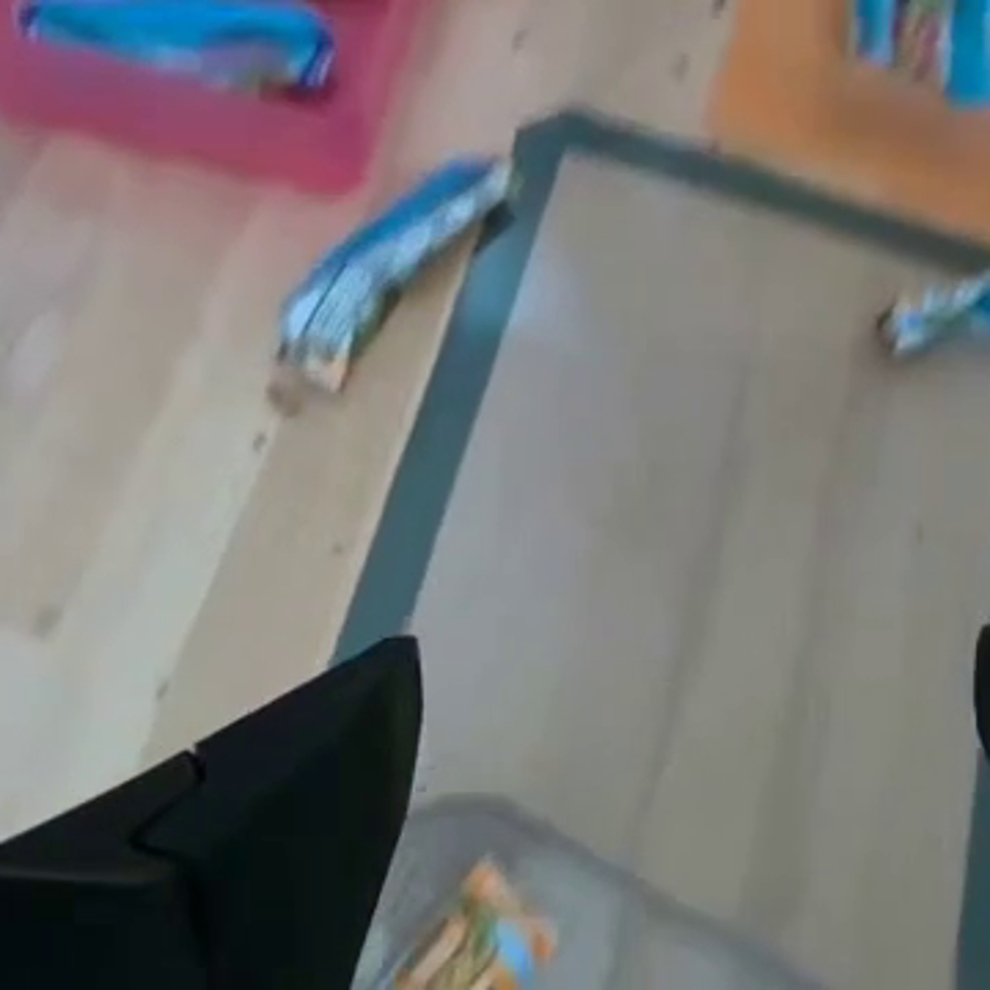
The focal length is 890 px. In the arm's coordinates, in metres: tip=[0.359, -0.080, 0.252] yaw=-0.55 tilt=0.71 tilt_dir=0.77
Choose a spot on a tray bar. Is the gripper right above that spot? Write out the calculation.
Tray bar: at (457, 933)
Going straight down, the gripper lands at: (499, 767)
Offset right in the image ≈ -0.013 m
Offset up in the image ≈ -0.057 m
Image right, in the arm's axes = (cos(yaw), sin(yaw)) = (cos(-0.55), sin(-0.55)) = (0.853, -0.523)
Image up, in the arm's axes = (-sin(yaw), cos(yaw)) = (0.523, 0.853)
Move = offset right · image right + offset up · image up = -0.013 · (0.853, -0.523) + (-0.057) · (0.523, 0.853) = (-0.041, -0.042) m
New position = tip + move = (0.359, -0.080) + (-0.041, -0.042) = (0.318, -0.122) m
Length of the move = √((-0.041)² + (-0.042)²) = 0.059 m
Lined up (within 0.02 m)? 0.059 ≥ 0.02, so no
